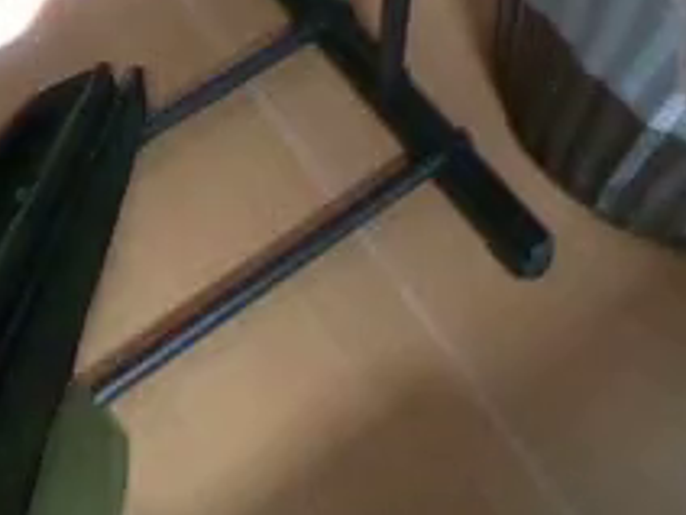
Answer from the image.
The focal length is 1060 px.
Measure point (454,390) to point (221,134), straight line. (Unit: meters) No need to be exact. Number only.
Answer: 0.26
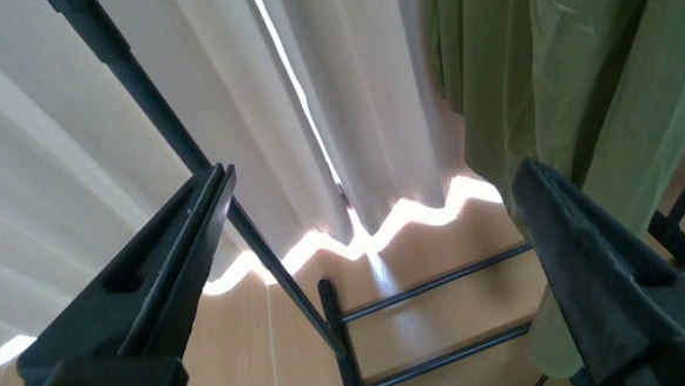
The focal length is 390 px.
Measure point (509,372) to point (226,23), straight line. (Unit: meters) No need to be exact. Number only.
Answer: 0.76
